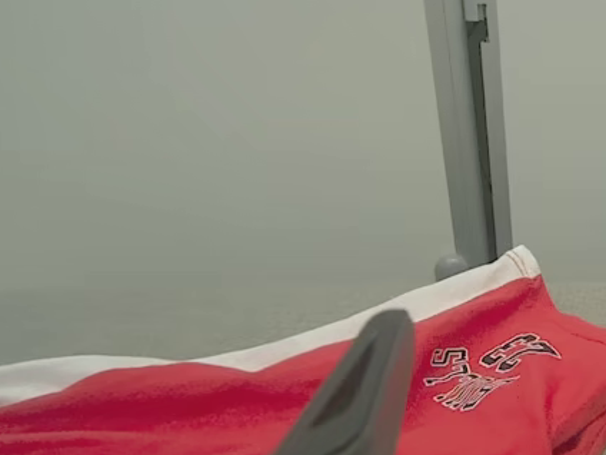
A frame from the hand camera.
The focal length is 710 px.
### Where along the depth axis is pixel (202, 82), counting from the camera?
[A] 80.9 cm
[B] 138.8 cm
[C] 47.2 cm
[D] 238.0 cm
[A] 80.9 cm

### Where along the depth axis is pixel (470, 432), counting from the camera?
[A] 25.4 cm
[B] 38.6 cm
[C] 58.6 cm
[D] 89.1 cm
[A] 25.4 cm

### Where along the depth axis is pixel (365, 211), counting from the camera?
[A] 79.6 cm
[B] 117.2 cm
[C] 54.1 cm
[A] 79.6 cm

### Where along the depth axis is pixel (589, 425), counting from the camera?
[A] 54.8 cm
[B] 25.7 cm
[B] 25.7 cm

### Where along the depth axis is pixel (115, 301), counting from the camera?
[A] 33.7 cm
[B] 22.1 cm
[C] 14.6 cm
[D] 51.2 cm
[D] 51.2 cm

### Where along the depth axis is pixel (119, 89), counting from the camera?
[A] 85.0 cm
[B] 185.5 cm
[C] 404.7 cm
[A] 85.0 cm

